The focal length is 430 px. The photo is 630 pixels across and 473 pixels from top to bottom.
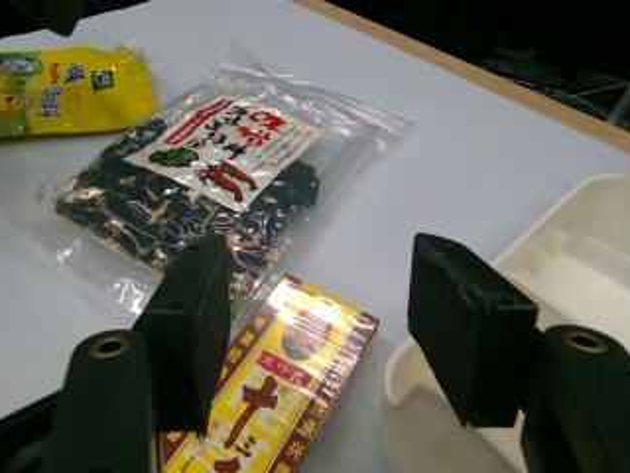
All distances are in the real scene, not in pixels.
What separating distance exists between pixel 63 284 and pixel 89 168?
8.7 cm

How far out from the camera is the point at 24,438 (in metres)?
0.06

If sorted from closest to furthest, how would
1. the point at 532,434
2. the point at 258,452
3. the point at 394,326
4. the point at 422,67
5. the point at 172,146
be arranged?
the point at 532,434 → the point at 258,452 → the point at 394,326 → the point at 172,146 → the point at 422,67

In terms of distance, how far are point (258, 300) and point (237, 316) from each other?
17 mm

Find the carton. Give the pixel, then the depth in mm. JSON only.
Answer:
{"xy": [286, 379], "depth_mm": 202}

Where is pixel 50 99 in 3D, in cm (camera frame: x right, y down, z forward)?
(-23.5, -12.1, 36.1)

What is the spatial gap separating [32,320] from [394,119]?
12.86 inches

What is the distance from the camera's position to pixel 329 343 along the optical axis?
216 mm

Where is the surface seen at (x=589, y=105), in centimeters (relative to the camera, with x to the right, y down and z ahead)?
(107.0, -51.3, 174.3)

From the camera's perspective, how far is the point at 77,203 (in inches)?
10.57

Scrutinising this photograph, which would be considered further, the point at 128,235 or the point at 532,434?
the point at 128,235

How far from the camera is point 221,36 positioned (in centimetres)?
48.3

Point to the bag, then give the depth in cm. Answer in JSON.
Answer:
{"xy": [203, 182], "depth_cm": 28.2}

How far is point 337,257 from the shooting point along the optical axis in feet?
0.94

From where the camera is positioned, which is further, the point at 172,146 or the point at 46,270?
the point at 172,146

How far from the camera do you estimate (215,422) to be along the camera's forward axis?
0.19 metres

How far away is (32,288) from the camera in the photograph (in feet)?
0.81

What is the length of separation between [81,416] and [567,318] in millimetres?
195

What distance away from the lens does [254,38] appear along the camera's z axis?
488mm
